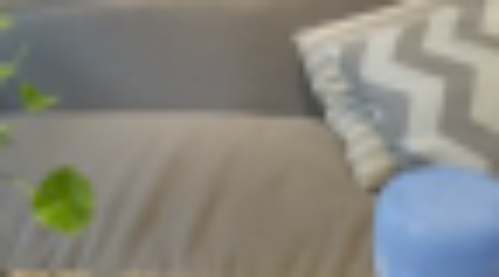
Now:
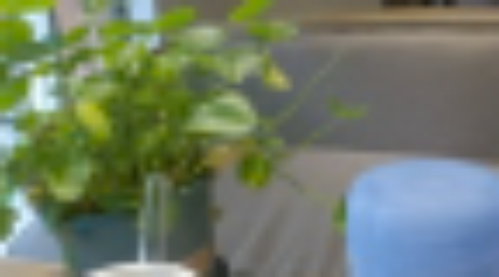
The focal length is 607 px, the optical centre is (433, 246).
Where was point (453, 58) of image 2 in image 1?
[235, 12]
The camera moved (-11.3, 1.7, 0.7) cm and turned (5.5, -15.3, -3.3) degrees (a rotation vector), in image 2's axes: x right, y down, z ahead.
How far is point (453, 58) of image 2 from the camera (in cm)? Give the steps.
In image 1: (235, 12)
Lens distortion: too large to triangulate
Estimated depth ~ 131.2 cm
